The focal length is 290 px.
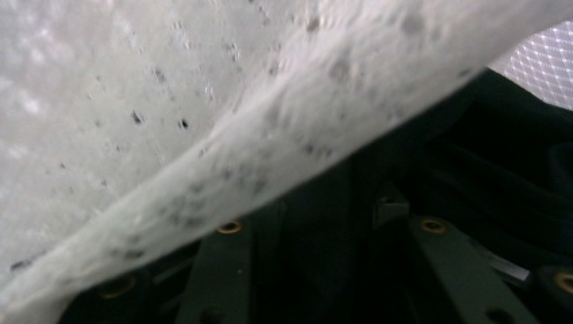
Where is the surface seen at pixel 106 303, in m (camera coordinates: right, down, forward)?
(-0.038, 0.030, 0.062)

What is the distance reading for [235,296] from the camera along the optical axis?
0.061 meters

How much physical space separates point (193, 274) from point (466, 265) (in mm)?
62

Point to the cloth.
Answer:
(168, 101)

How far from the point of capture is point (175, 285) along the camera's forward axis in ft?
0.242

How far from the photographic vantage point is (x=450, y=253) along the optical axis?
0.069 meters

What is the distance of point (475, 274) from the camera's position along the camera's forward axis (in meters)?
0.062

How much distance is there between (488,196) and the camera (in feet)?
0.521

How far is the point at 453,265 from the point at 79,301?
0.082 meters

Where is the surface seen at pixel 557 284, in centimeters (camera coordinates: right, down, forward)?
(5.7, 2.6, 6.1)

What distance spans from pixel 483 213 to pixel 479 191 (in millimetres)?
13

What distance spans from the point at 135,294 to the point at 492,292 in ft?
0.243

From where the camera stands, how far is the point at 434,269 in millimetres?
65

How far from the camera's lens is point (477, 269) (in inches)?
2.50

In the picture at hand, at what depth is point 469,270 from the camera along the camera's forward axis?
6.3 cm
